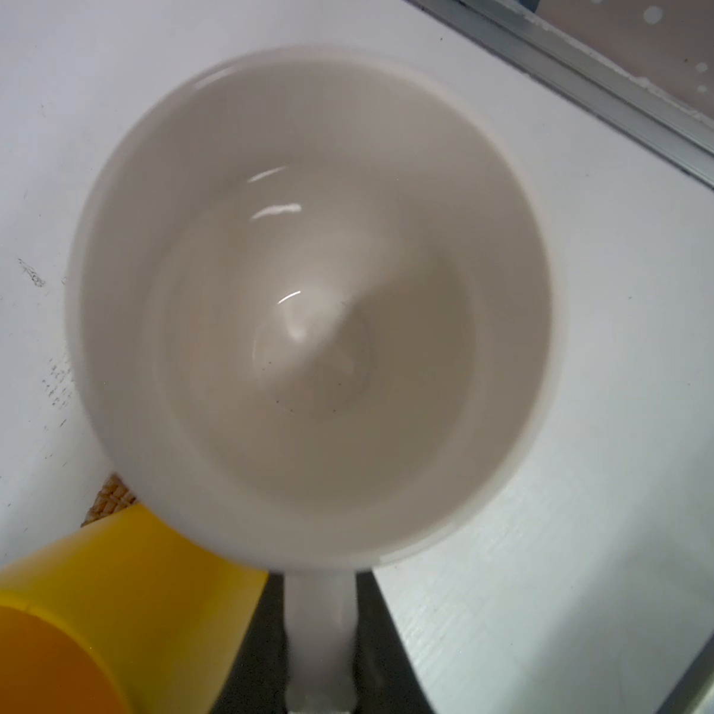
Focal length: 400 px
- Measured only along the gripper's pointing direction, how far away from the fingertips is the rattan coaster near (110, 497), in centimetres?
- I'd say 7.8 cm.
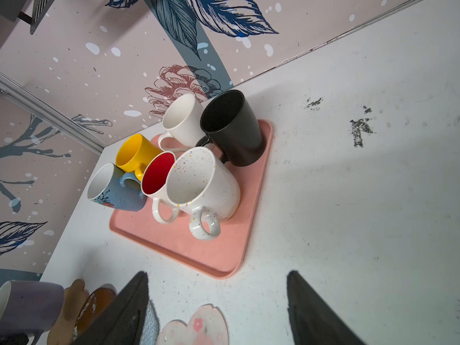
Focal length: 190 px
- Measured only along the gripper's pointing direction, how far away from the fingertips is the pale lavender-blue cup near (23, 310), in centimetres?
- I'd say 13.6 cm.
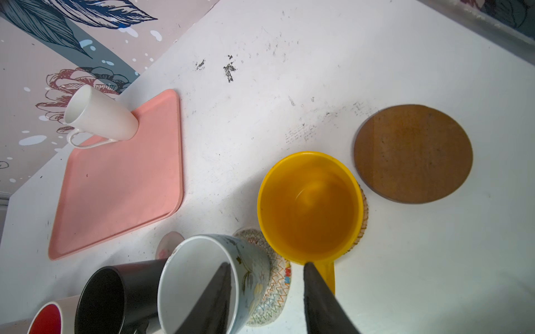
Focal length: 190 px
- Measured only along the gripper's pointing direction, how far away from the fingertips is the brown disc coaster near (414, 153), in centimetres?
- I'd say 12.6 cm.
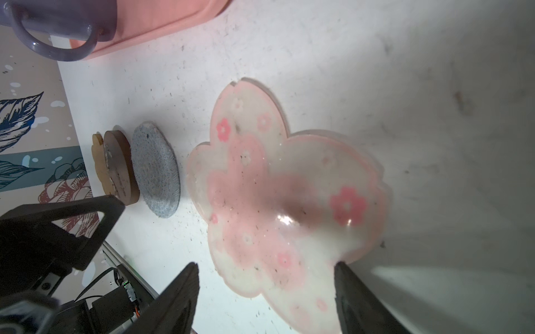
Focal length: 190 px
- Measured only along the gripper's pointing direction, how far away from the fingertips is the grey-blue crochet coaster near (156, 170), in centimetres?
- I'd say 12.1 cm.
